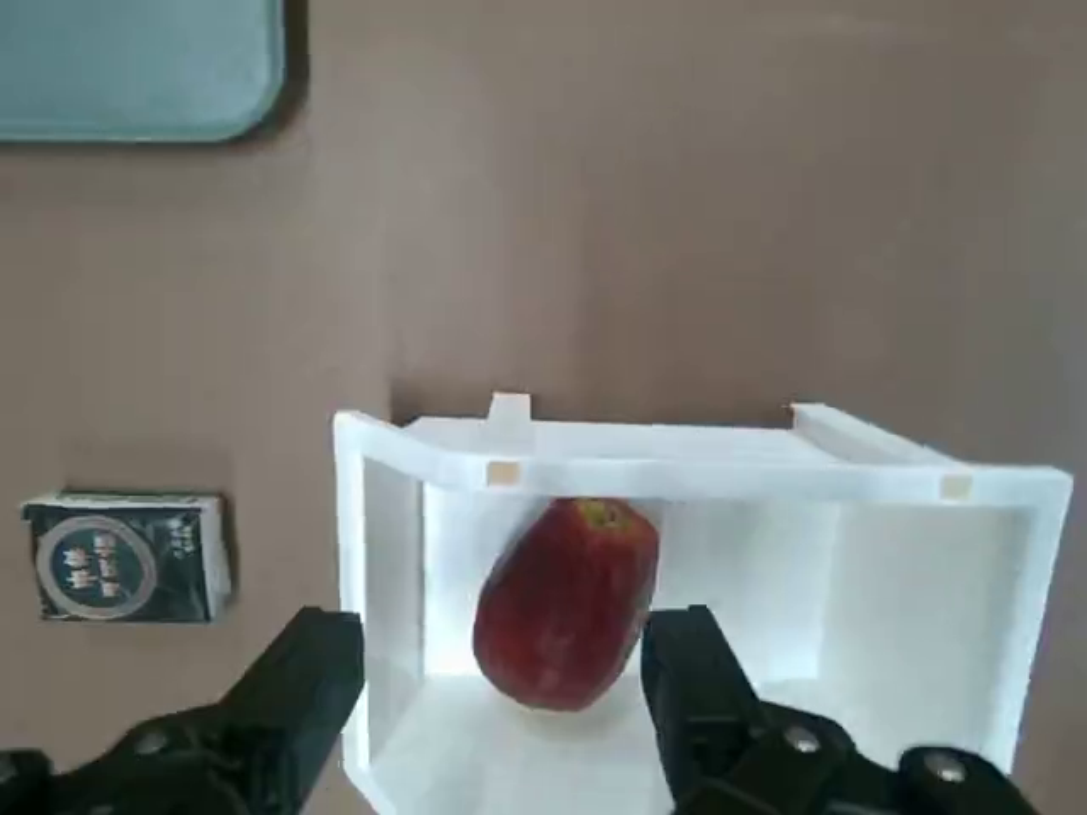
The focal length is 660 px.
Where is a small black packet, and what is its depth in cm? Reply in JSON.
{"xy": [119, 557], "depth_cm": 27.9}
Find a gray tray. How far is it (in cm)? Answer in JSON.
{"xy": [138, 68], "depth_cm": 26.4}
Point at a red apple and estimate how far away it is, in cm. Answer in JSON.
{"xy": [568, 600], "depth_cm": 24.8}
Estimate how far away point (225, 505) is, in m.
0.301
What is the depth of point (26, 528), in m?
0.300
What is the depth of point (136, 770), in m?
0.086
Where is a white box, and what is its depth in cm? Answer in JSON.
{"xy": [680, 445], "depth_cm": 26.1}
